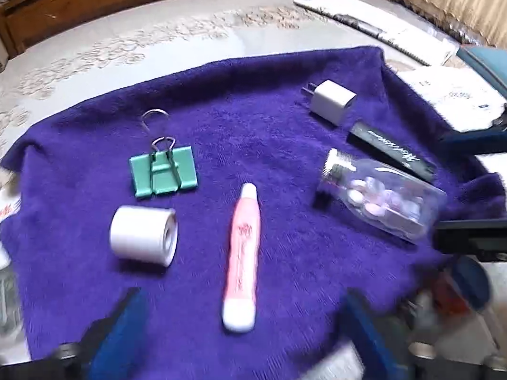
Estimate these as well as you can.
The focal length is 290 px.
If your eyes travel down the frame, which of the white roll at pixel (144, 234) or the green binder clip at pixel (163, 174) is the final one they meet? The white roll
Moving the green binder clip at pixel (163, 174) the greatest distance sideways to touch a side border, which border, left or right, would it touch? Right
If the picture were mirrored vertically, on which side of the white roll at pixel (144, 234) would the pink pen-shaped tube at pixel (242, 260) show up, right or left? Right
